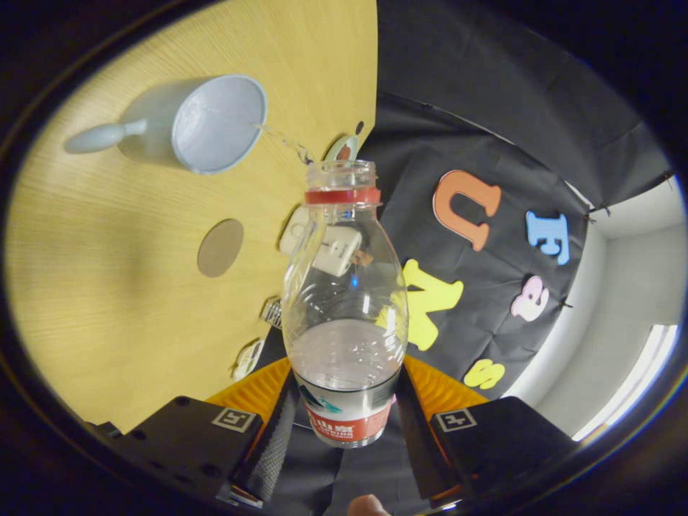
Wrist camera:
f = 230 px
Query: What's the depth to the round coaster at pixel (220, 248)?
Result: 337 millimeters
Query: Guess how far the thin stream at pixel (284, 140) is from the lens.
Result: 352 millimeters
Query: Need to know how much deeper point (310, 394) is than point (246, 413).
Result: 39 millimeters
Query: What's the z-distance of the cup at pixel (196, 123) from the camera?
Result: 98 millimeters
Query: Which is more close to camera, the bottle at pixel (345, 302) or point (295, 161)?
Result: the bottle at pixel (345, 302)
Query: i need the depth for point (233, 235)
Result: 358 millimeters
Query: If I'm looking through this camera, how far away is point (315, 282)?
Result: 95 millimeters
